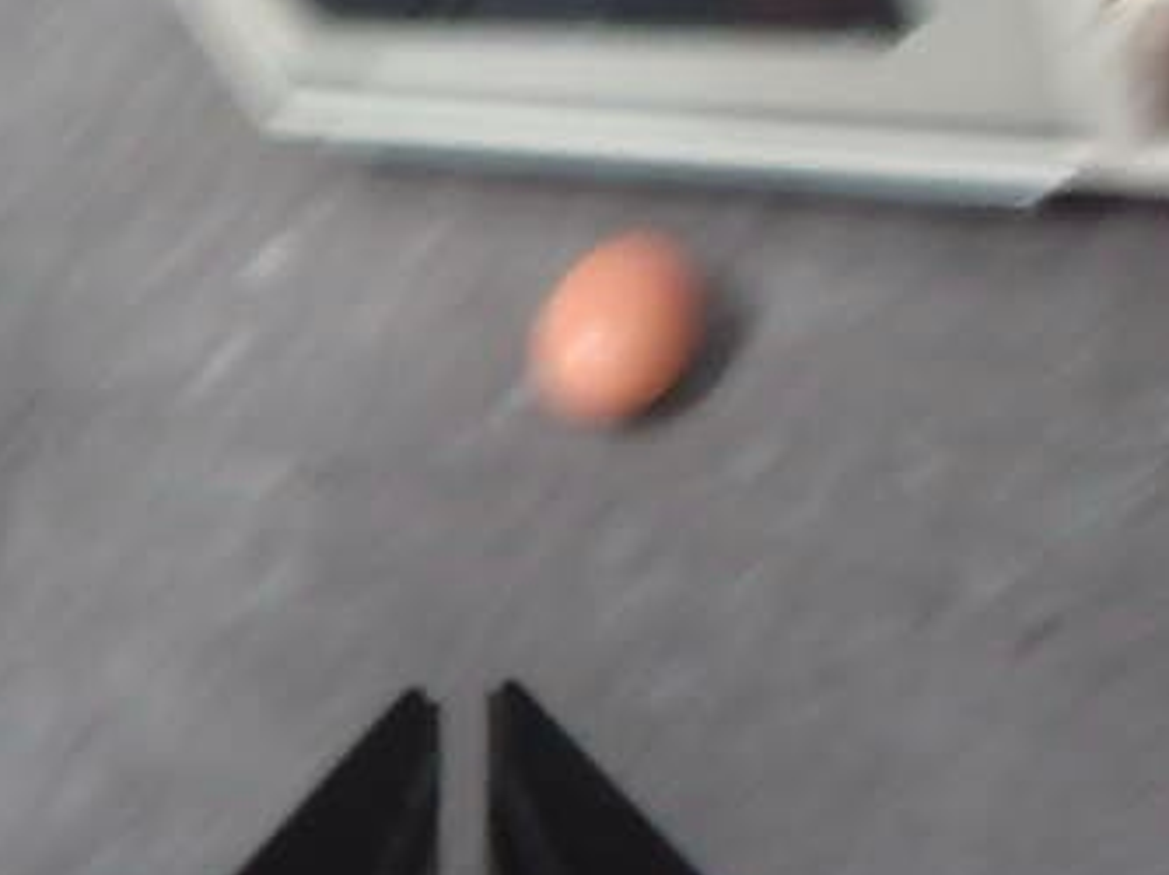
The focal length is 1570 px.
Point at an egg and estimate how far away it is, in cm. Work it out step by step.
Pixel: (617, 334)
Edges: (560, 282), (678, 380)
Apparent size = √((678 − 560)² + (380 − 282)²) = 153 px
Physical size ≈ 4.4 cm
Depth = focal length × physical size / apparent size = 1570 × 4.4 / 153 = 45.2 cm
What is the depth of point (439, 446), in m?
0.480
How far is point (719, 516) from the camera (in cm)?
42.1
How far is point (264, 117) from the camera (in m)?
0.598
